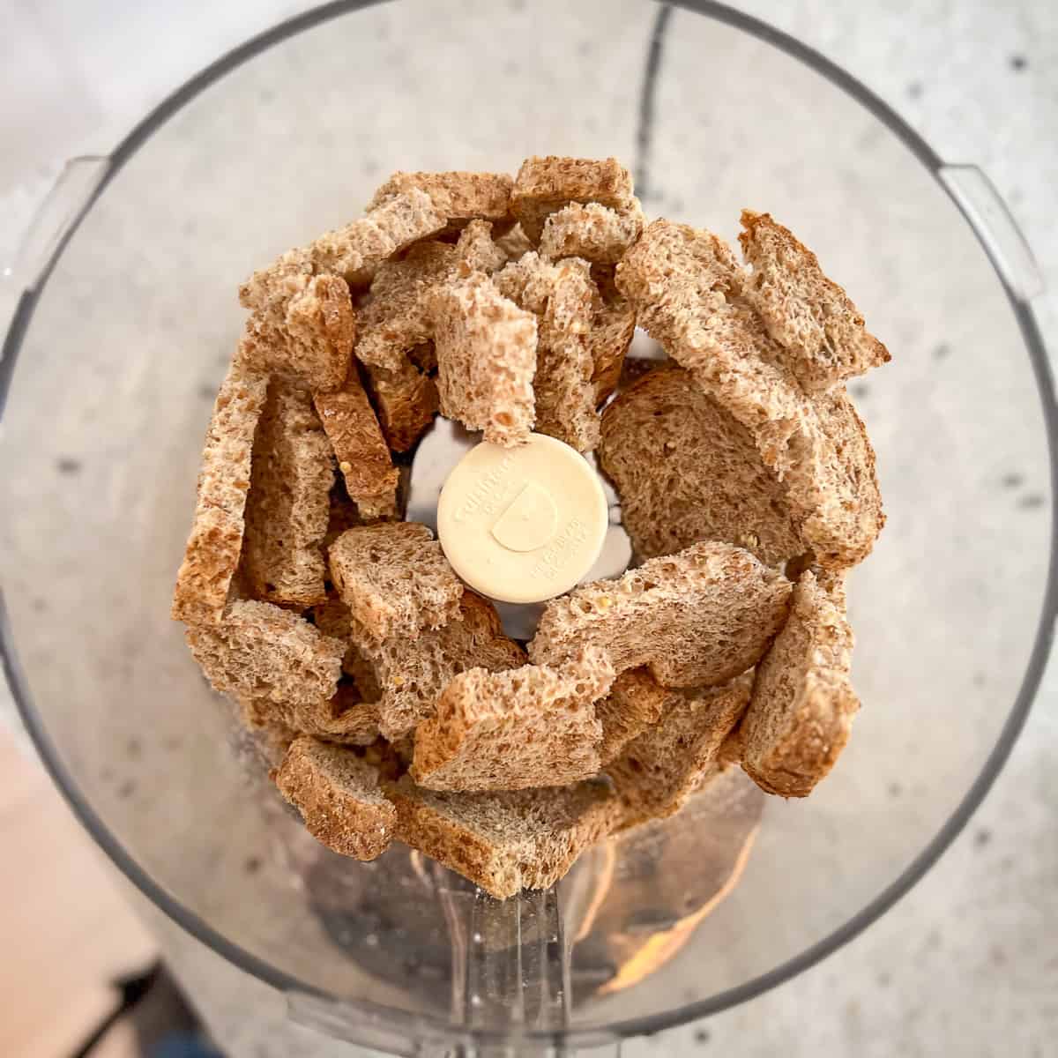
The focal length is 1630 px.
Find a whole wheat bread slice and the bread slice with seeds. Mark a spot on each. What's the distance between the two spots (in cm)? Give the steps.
Whole wheat bread slice: pixel (673, 615), depth ≈ 40.5 cm
Bread slice with seeds: pixel (221, 498), depth ≈ 39.1 cm
Gap across the image ≈ 11.4 cm
Depth gap = 40.5 - 39.1 = 1.4 cm
Distance = √(gap across the image² + depth gap²) = √(11.4² + 1.4²) = 11.5 cm
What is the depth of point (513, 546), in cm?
41.3
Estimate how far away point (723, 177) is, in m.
0.47
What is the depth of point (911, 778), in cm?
45.6
